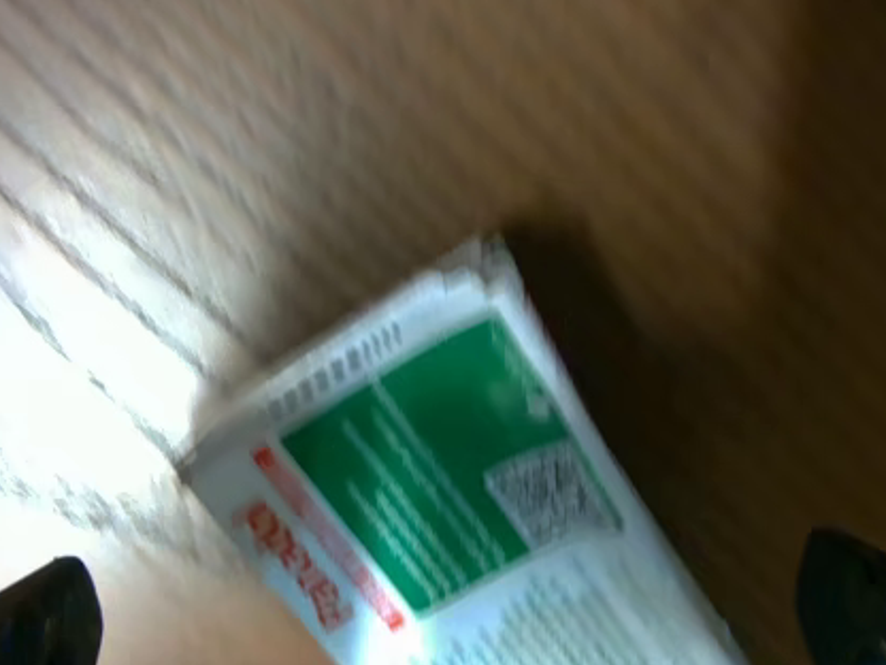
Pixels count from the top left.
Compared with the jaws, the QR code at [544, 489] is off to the right.
